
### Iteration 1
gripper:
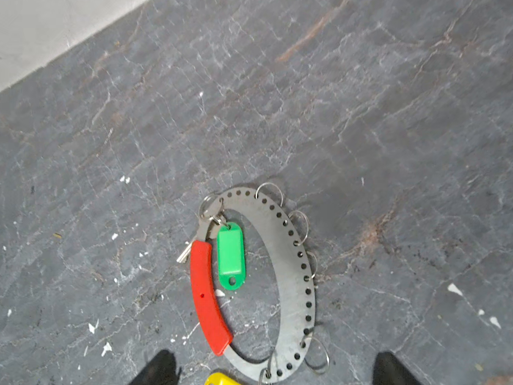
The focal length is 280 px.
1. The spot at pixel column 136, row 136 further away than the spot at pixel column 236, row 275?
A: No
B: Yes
B
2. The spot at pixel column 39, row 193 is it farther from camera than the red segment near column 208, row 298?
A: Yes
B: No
A
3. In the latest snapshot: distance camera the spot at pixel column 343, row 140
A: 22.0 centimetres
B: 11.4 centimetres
A
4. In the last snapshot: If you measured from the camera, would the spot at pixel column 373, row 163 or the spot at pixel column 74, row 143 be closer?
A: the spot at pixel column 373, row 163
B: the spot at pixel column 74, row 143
A

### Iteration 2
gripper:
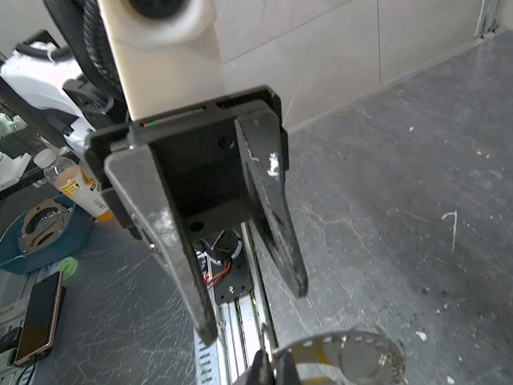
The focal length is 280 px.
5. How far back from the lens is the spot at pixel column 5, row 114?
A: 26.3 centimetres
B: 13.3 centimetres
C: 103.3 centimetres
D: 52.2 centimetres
C
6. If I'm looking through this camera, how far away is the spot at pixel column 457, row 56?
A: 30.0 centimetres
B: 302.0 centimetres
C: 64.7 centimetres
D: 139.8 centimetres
C
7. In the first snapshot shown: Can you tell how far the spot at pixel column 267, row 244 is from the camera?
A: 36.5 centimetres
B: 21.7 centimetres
B
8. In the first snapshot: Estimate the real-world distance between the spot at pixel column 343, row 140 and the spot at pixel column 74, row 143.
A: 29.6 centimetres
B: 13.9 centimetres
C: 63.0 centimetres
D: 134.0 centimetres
A
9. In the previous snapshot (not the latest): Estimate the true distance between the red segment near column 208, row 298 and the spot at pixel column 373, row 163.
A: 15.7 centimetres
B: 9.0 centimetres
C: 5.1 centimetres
A
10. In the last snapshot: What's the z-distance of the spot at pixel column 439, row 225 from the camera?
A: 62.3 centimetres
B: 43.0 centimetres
B
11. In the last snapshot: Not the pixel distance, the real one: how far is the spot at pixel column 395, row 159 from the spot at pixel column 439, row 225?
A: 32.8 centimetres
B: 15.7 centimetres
B
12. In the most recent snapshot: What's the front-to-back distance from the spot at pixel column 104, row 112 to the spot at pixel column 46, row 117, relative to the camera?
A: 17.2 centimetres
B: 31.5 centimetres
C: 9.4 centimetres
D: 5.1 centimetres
A
